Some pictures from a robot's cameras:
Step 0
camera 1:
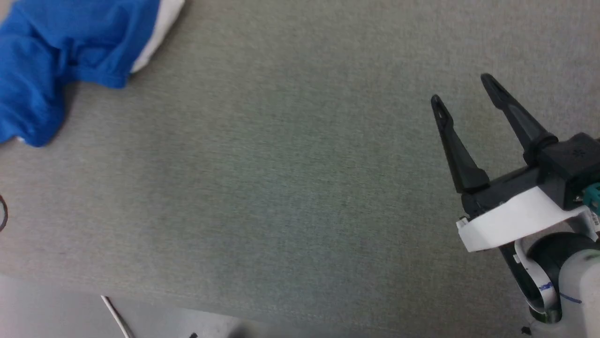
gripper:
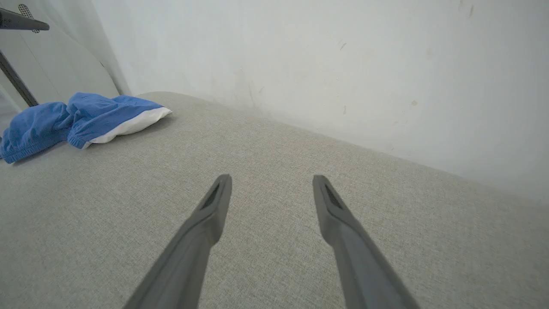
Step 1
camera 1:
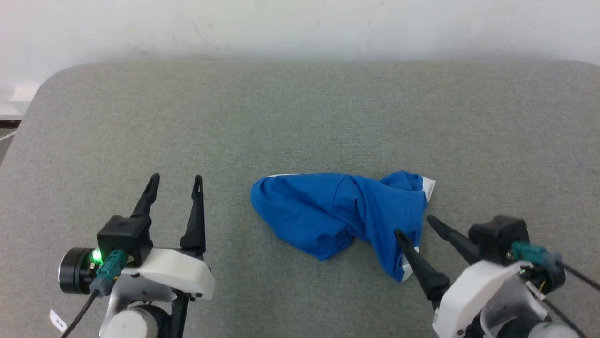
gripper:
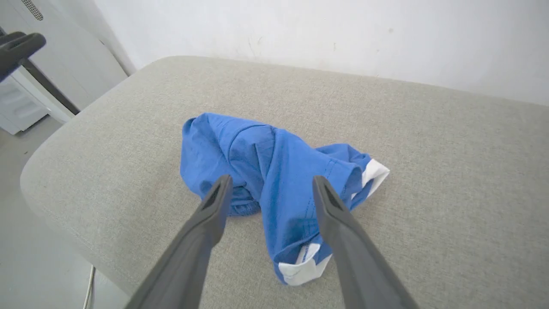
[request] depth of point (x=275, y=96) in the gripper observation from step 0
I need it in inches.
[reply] 22.0
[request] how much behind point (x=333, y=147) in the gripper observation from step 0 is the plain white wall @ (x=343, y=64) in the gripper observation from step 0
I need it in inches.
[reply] 3.1
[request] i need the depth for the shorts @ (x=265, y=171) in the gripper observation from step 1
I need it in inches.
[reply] 7.7
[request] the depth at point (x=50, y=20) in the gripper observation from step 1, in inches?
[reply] 28.7
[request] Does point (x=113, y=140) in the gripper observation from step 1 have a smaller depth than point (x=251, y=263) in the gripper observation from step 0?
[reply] no
